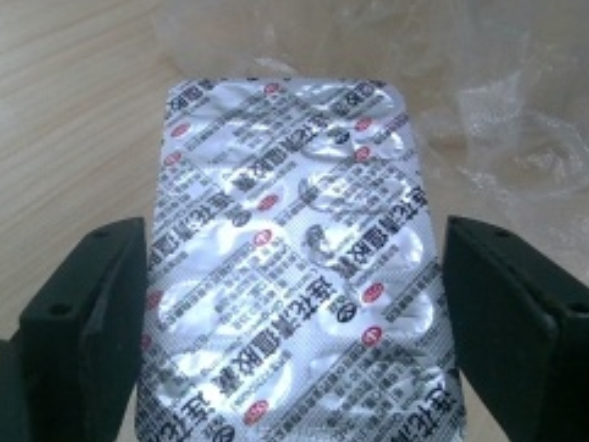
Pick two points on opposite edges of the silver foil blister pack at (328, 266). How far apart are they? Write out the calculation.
Physical size ≈ 5.3 cm
Endpoints: (150, 266), (438, 266)
Apparent size = 438 - 150 = 288 px
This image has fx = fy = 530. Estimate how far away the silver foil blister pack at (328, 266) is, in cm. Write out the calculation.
Depth = focal length * physical size / apparent size = 530 * 5.3 / 288 = 9.8 cm
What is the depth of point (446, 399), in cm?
8.6
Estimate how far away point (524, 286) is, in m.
0.077
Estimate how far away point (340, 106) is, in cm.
12.6
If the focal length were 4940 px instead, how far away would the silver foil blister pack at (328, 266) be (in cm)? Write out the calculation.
Depth = focal length * physical size / apparent size = 4940 * 5.3 / 288 = 90.9 cm
